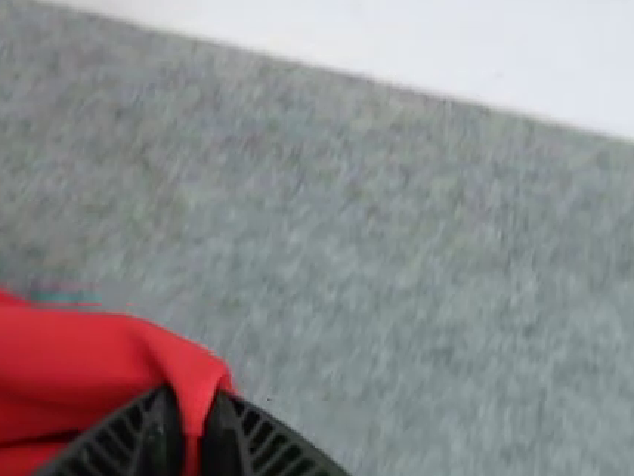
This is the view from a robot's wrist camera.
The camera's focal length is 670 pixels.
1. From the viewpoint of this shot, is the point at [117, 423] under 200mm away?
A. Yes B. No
A
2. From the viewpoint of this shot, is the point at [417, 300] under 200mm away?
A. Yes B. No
B
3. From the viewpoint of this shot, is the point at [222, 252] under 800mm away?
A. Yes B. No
A
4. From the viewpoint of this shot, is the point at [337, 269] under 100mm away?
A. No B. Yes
A
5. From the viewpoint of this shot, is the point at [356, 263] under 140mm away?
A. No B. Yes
A
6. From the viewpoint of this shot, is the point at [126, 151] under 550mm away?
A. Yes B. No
A
